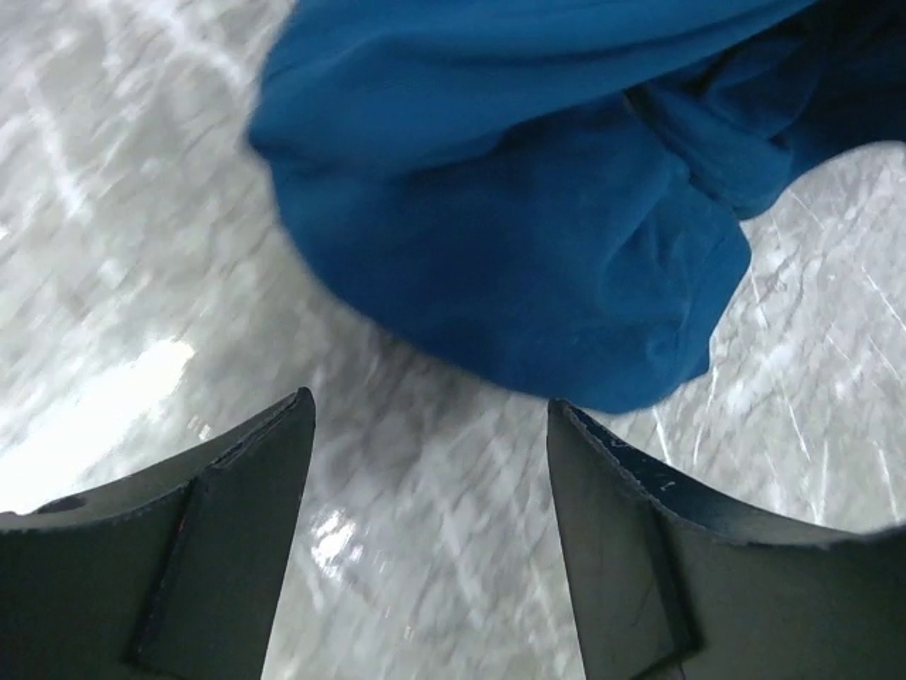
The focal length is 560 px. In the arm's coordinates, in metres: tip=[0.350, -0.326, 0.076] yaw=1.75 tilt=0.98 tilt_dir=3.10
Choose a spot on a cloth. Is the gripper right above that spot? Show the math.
Cloth: at (592, 241)
Spot straight below the gripper: (385, 399)
Offset right in the image ~ 0.042 m
Offset up in the image ~ 0.046 m
Image right, in the arm's axes = (cos(yaw), sin(yaw)) = (cos(1.75), sin(1.75)) = (-0.178, 0.984)
Image up, in the arm's axes = (-sin(yaw), cos(yaw)) = (-0.984, -0.178)
Move = offset right * image right + offset up * image up = 0.042 * (-0.178, 0.984) + 0.046 * (-0.984, -0.178) = (-0.053, 0.033) m
New position = tip + move = (0.350, -0.326) + (-0.053, 0.033) = (0.297, -0.293) m
Length of the move = sqrt((-0.053)**2 + 0.033**2) = 0.062 m
Lined up (within 0.02 m)? 0.062 >= 0.02, so no
